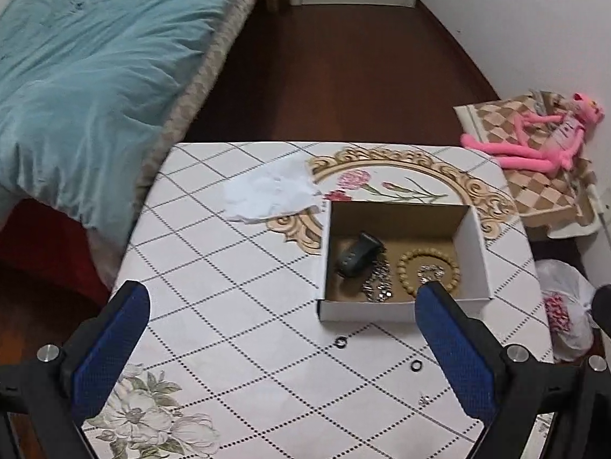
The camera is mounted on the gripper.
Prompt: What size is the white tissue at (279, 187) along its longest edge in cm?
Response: Approx. 12.6 cm

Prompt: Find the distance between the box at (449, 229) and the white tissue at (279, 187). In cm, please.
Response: Approx. 23.6 cm

